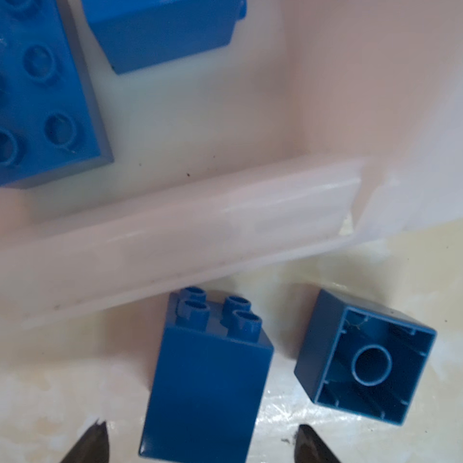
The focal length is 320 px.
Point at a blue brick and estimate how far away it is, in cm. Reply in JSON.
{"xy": [157, 16], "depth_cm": 7.8}
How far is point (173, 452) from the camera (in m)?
0.092
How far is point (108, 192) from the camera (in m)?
0.109
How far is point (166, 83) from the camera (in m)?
0.105
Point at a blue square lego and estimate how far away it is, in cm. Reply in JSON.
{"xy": [363, 354], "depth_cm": 10.9}
